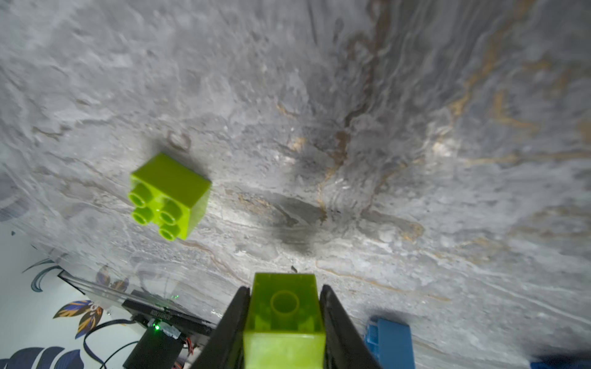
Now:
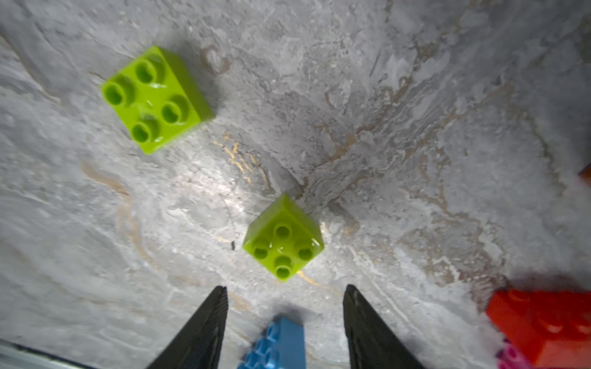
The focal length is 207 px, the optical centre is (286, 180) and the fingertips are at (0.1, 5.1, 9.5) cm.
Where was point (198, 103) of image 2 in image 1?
[185, 190]
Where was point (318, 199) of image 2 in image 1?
[346, 215]
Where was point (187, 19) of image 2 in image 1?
[144, 123]
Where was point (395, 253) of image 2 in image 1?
[514, 247]
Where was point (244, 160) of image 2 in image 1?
[254, 205]
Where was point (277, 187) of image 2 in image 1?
[296, 216]
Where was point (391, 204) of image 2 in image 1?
[465, 188]
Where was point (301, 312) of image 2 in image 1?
[398, 315]
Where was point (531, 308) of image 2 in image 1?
out of view
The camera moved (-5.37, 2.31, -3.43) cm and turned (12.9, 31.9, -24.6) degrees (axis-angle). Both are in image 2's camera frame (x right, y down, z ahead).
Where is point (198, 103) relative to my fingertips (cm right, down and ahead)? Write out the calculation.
Match in image 1: (185, 190)
Lens distortion: small
Corrected for the turn = (185, 190) rotated by (-12.9, -31.9, 24.6) degrees = (-46, 150)
Shift in x = -46 - 198 = -244 px
Pixels from centre = -46 - 286 = -332 px
Depth = (focal length * move right - pixels from centre * move ahead) / shift = (207 * (-5.37) - (-332) * (-3.43)) / (-244) = (-1111.59 - 1138.76) / (-244) = -2250.35 / (-244) = 9.2 cm
Right of the camera ~ -3.9 cm
Down from the camera ~ -3.2 cm
Offset = (right, down, depth) - fingertips = (-3.9, -3.2, 9.2) - (0.1, 5.1, 9.5) = (-4.0, -8.3, -0.3) cm
Between the fingers? no
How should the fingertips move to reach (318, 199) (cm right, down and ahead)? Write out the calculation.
Match in image 1: (346, 215)
Lens distortion: small
Corrected for the turn = (346, 215) rotated by (-12.9, -31.9, 24.6) degrees = (197, 265)
Shift in x = 197 - 318 = -121 px
Pixels from centre = 197 - 286 = -89 px
Depth = (focal length * move right - pixels from centre * move ahead) / shift = (207 * (-5.37) - (-89) * (-3.43)) / (-121) = (-1111.59 - 305.27) / (-121) = -1416.86 / (-121) = 11.7 cm
Right of the camera = (x - centre x) * depth / focal length = (318 - 286) * 11.7 / 207 = 1.8 cm
Down from the camera = (y - centre y) * depth / focal length = (199 - 180) * 11.7 / 207 = 1.1 cm
Offset = (right, down, depth) - fingertips = (1.8, 1.1, 11.7) - (0.1, 5.1, 9.5) = (1.7, -4.0, 2.2) cm
Between the fingers? no
